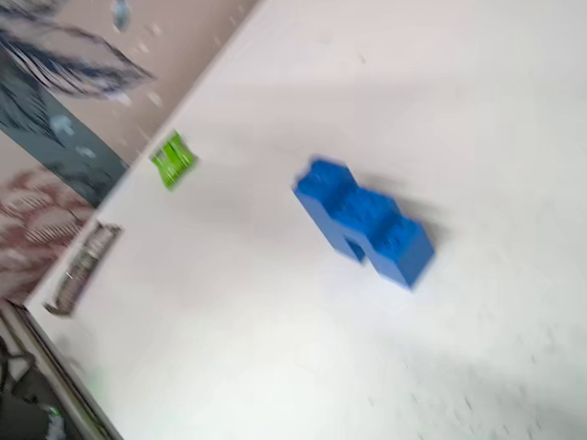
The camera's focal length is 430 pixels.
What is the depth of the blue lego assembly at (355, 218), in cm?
29.1
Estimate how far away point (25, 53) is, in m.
0.593
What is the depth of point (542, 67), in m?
0.348
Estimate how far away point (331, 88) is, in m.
0.490
